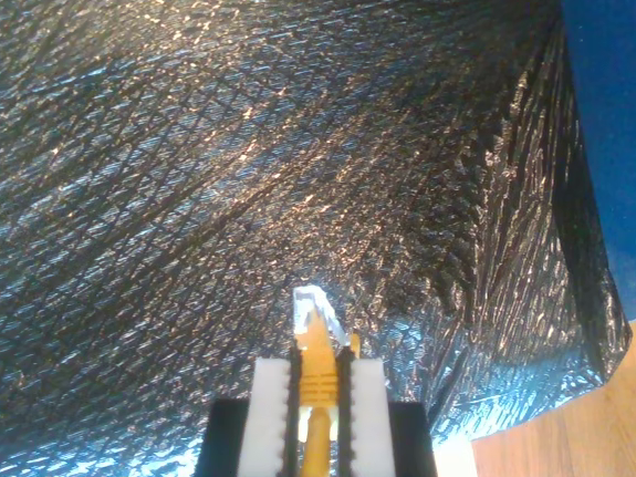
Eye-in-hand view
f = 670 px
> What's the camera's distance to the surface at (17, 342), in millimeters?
297 mm
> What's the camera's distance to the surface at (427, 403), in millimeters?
329 mm
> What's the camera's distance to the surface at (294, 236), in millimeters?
316 mm
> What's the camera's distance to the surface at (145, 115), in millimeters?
302 mm
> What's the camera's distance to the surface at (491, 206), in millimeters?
331 mm
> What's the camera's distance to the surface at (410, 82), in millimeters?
324 mm
